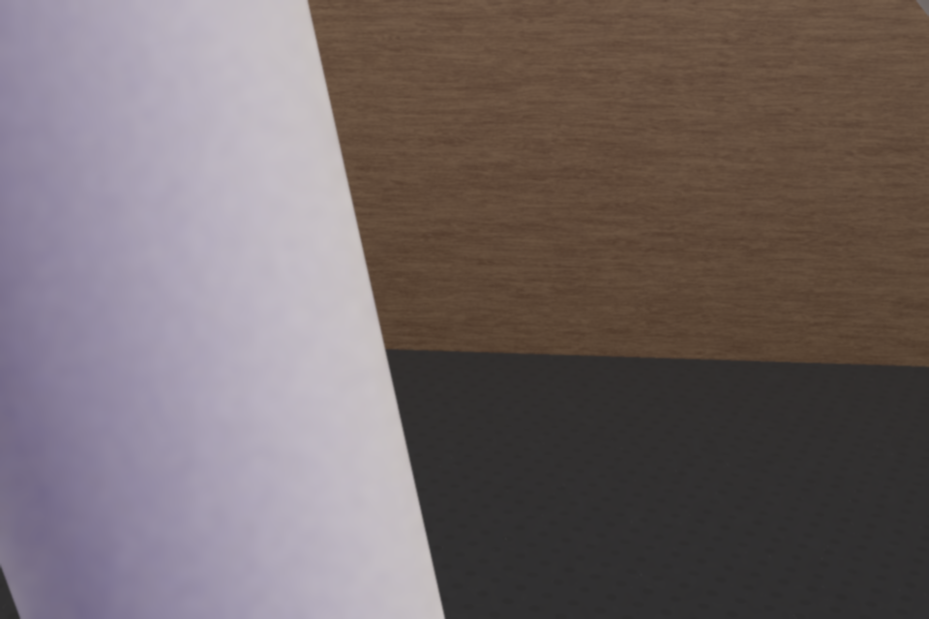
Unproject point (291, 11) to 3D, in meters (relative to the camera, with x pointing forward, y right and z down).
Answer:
(0.185, -0.028, -0.049)

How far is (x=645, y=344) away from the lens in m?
3.351

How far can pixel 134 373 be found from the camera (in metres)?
0.173

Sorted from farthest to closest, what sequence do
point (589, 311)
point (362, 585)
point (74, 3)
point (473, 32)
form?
point (589, 311) → point (473, 32) → point (362, 585) → point (74, 3)

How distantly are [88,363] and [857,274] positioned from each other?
10.819 ft

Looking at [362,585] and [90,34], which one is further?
[362,585]

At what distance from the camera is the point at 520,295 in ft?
10.945

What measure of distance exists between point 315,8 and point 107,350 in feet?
10.201

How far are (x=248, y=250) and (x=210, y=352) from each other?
1.7 centimetres

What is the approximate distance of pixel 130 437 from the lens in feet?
0.578

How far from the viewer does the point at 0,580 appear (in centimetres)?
210.4

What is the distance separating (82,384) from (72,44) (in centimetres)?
5.1

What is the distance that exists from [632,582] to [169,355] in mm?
2042

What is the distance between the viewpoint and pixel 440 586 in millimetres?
2098

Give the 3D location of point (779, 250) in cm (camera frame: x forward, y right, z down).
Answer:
(324.0, 90.9, -17.2)

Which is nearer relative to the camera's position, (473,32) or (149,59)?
(149,59)

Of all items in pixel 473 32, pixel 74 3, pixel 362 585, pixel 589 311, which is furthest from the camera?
pixel 589 311

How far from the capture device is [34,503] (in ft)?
0.602

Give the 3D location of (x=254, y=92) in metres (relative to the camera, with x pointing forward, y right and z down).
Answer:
(0.175, -0.033, -0.034)

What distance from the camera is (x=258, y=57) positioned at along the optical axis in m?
0.176

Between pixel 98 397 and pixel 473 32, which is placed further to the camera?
pixel 473 32

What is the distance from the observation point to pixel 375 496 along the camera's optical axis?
0.205 metres

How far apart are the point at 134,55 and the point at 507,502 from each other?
232.1 centimetres
